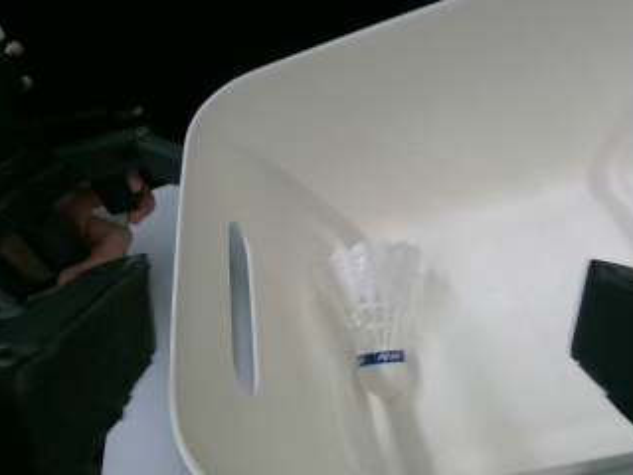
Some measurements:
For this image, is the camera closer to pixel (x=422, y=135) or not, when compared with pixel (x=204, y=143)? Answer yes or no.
No
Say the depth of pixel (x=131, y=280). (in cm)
Around 7.3 cm
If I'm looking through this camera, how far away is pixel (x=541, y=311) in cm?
Around 24.9 cm
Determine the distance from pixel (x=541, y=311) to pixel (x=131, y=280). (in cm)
Around 24.2 cm
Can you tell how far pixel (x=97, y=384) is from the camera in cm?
Around 6.8 cm
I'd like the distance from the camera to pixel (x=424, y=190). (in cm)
Around 28.0 cm
